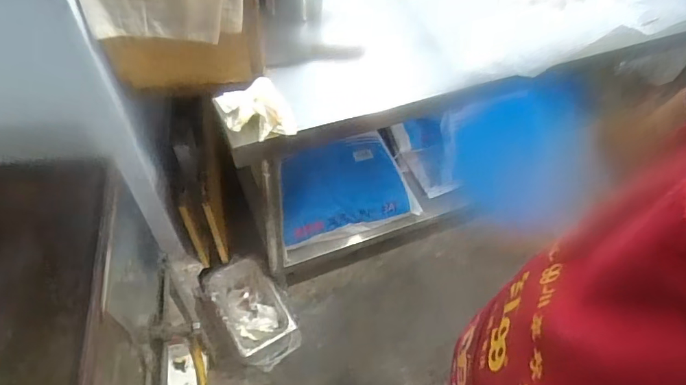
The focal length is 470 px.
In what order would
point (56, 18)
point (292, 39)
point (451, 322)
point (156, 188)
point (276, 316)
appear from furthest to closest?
point (451, 322)
point (276, 316)
point (156, 188)
point (292, 39)
point (56, 18)

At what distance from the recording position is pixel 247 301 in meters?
1.38

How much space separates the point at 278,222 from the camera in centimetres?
113.7

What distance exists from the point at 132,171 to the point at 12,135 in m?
0.23

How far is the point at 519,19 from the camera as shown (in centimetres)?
106.4

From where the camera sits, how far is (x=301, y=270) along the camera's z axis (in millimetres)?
1467

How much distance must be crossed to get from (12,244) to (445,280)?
129.7 cm

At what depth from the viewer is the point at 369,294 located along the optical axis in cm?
152.2

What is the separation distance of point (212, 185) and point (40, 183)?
583mm

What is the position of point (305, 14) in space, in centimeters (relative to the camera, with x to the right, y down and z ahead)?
(-7.5, -35.7, 94.0)

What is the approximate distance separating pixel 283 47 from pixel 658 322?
81.1cm

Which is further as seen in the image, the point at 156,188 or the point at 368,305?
the point at 368,305

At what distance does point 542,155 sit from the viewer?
1.42 meters

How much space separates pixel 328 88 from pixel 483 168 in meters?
0.65

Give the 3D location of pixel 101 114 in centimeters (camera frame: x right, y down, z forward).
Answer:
(-43.6, -14.1, 84.9)

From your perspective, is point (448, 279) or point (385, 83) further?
point (448, 279)

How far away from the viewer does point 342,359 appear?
4.501 ft

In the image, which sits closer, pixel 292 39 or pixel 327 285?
pixel 292 39

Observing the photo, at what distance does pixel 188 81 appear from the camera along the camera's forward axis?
81.5 centimetres

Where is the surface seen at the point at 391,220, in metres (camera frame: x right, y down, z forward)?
(0.147, 0.087, 1.431)

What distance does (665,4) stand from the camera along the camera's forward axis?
43.82 inches

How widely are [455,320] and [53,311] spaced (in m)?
1.24

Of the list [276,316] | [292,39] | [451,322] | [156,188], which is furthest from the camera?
[451,322]
